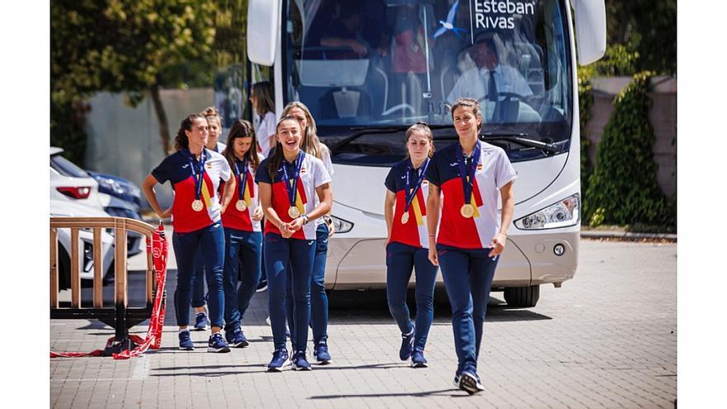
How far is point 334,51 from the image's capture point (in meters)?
17.8

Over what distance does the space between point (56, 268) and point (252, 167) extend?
1.82 metres

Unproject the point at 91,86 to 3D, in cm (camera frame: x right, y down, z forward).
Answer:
(-573, -249, 4294)

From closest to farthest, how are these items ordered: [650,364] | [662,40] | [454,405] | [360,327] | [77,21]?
[454,405] → [650,364] → [360,327] → [662,40] → [77,21]

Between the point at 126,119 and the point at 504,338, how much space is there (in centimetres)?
3133

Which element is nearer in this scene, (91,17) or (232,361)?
(232,361)

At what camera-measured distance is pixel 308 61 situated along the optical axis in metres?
17.8

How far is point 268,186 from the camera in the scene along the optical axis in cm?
1387

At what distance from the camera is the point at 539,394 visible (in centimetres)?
1259

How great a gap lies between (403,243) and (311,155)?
2.95 feet

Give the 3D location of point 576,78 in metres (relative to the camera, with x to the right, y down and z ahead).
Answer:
(1.92, -1.14, 18.40)

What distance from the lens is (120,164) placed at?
46373 millimetres

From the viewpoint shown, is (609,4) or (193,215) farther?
(609,4)

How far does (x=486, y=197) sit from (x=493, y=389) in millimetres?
1228

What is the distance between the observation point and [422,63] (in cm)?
1781

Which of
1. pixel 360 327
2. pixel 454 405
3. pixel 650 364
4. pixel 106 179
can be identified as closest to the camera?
pixel 454 405

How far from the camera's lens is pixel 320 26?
1792 cm

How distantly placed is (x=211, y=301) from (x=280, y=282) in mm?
1794

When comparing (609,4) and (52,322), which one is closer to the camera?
(52,322)

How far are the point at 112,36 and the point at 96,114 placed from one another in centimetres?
428

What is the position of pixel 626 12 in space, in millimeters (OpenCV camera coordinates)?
(4685, -3412, 36286)

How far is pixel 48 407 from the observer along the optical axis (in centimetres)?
1114

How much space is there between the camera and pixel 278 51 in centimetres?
1783
